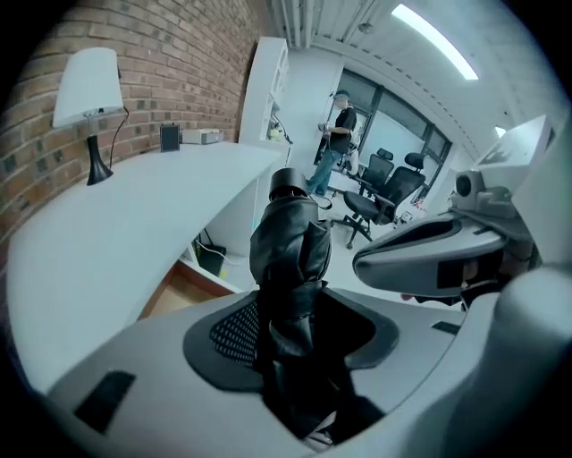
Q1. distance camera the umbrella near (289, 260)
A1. 0.085 m

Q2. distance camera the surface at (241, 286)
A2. 0.817 m

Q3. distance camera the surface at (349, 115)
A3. 1.433 m

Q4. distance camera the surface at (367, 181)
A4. 2.367 m

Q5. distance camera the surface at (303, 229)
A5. 0.094 m

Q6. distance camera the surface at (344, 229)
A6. 1.685 m

